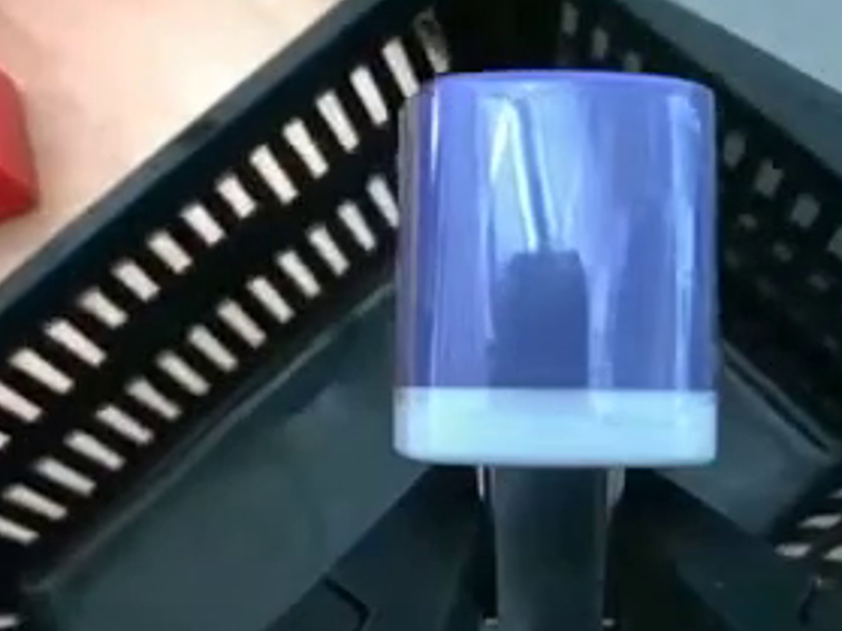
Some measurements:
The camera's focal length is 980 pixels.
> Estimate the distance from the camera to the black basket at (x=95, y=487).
16.5 centimeters
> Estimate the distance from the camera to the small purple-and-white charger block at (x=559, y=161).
8.2 centimeters
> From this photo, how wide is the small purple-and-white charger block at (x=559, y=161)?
2.8 centimeters
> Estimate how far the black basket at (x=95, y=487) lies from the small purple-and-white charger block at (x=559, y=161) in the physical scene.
11.5 centimeters
